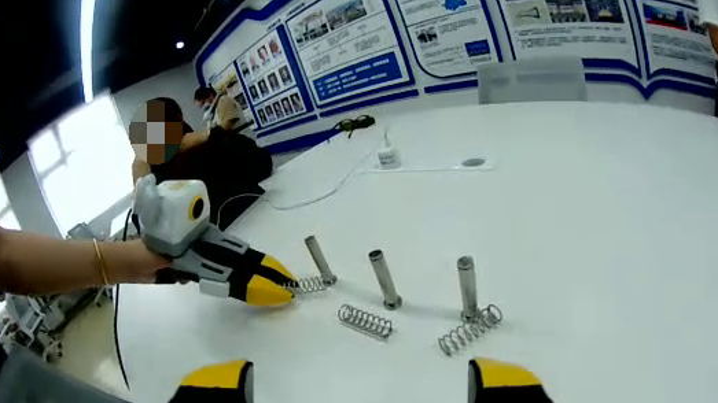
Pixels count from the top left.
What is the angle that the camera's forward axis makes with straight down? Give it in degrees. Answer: ~68 degrees
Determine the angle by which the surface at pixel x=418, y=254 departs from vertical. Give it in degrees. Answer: ~90 degrees
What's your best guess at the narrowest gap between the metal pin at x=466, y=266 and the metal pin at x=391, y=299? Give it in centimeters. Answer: ~5.8 centimetres
